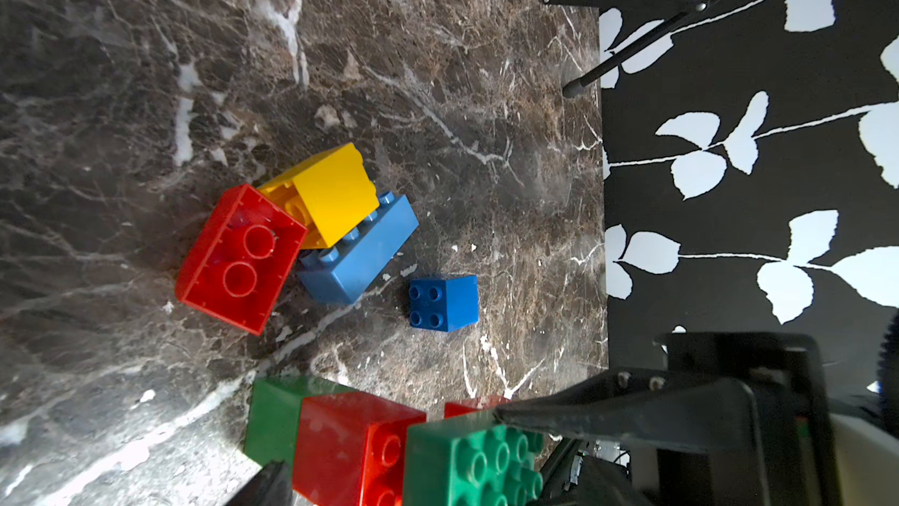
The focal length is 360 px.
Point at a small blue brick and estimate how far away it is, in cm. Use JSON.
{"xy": [445, 300], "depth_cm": 23.2}
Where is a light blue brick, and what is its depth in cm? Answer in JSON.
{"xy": [364, 251], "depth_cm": 17.9}
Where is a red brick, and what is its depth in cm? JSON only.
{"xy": [240, 257], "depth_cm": 14.3}
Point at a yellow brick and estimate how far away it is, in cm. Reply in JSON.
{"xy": [333, 192], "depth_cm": 16.4}
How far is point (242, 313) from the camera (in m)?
0.14
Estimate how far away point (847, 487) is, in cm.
11.5
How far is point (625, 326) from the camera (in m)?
0.74
